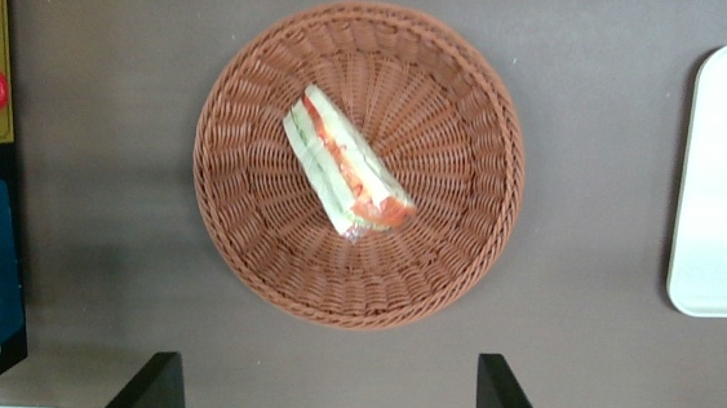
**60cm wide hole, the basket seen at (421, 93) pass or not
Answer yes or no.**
Yes.

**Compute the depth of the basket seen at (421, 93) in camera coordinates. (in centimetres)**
Around 46.9cm.

